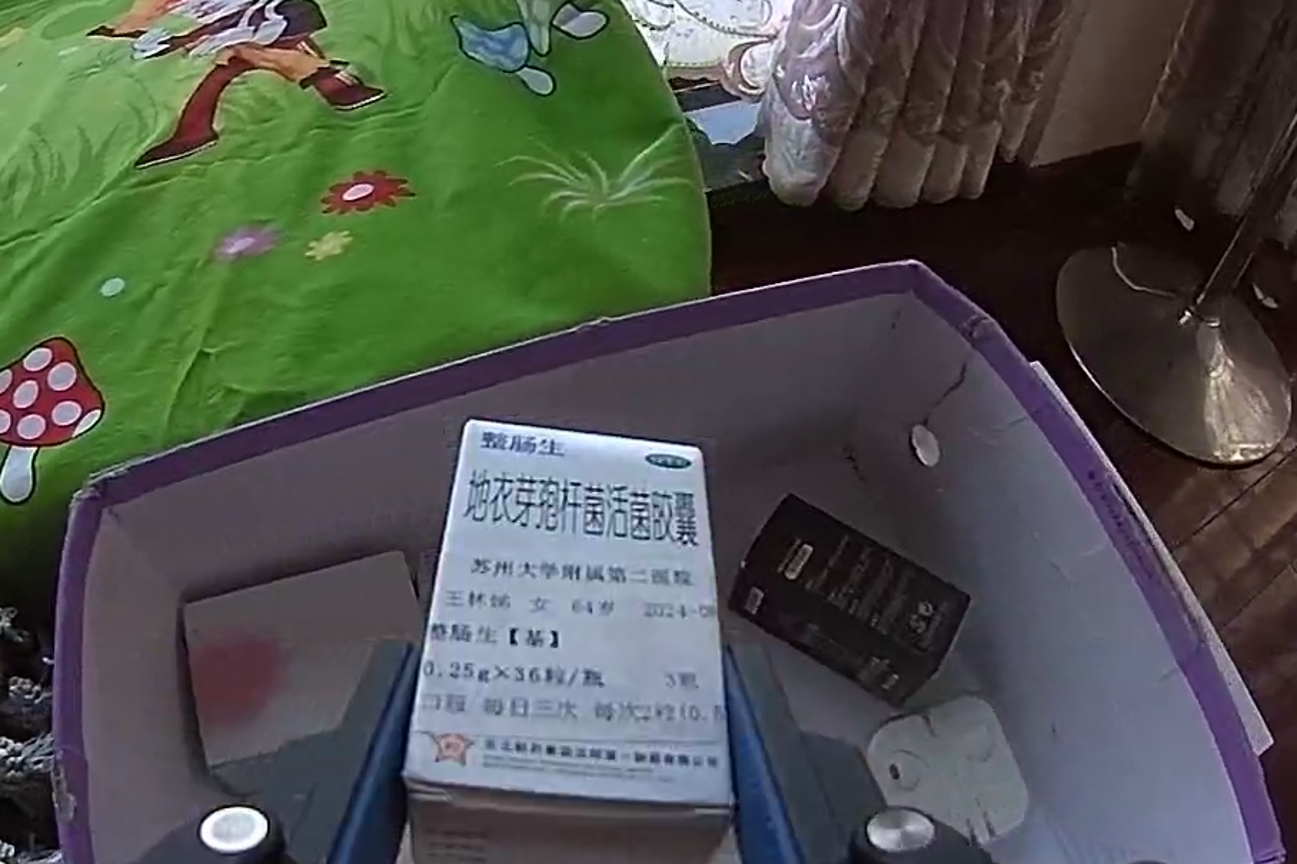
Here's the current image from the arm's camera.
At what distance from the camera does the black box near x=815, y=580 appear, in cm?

Approximately 30.4 cm

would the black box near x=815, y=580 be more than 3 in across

No

